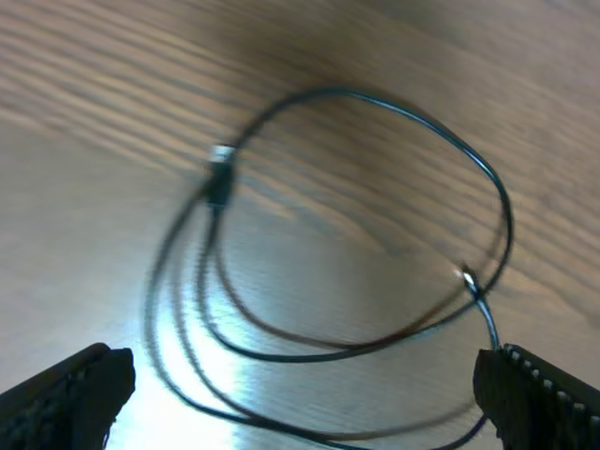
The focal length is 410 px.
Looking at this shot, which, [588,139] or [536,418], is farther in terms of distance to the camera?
[588,139]

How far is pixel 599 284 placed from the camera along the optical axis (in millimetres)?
284

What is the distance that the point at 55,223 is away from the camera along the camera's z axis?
249 mm

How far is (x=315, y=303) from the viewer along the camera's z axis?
0.878ft

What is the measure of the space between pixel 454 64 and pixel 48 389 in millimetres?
274

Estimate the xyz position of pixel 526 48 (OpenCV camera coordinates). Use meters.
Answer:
(0.151, -0.118, 0.265)

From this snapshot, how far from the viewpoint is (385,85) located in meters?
0.259

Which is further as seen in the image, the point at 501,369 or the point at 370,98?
the point at 370,98

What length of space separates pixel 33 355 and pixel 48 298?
0.125 ft

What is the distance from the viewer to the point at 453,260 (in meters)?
0.273

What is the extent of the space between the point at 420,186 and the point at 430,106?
52 mm

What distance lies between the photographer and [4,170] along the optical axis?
9.62 inches

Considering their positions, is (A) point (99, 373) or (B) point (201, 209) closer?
(A) point (99, 373)

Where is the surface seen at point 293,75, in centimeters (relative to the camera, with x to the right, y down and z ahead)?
(-0.4, -9.3, 25.4)

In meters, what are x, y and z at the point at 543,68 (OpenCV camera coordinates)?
(0.163, -0.105, 0.267)

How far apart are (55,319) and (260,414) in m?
0.144

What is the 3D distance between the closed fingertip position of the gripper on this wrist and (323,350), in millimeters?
184

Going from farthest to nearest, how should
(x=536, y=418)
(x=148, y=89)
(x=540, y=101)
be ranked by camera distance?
(x=540, y=101), (x=148, y=89), (x=536, y=418)

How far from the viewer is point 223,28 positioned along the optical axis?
248 mm

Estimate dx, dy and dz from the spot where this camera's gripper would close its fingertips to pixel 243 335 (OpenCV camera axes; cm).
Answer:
(-3.8, 3.8, 17.0)

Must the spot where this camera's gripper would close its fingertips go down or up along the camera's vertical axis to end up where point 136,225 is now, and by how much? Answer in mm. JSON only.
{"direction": "up", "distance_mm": 34}

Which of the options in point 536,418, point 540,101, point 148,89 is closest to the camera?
point 536,418

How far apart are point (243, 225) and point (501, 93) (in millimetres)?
192

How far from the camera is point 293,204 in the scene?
10.26 inches

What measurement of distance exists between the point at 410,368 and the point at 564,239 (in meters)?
0.140

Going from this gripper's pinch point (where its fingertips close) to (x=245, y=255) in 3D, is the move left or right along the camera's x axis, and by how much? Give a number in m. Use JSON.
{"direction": "left", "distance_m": 0.035}

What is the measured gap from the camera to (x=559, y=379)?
0.075 meters
